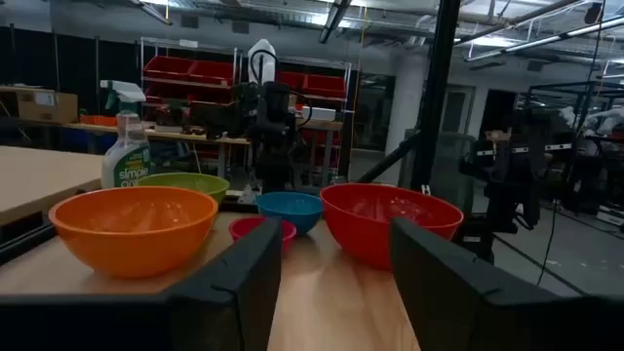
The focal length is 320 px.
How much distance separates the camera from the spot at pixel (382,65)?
It's 5.18m away.
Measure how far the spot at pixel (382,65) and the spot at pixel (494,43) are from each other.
About 1.66m, straight-line.
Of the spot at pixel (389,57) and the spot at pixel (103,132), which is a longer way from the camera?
The farther one is the spot at pixel (389,57).
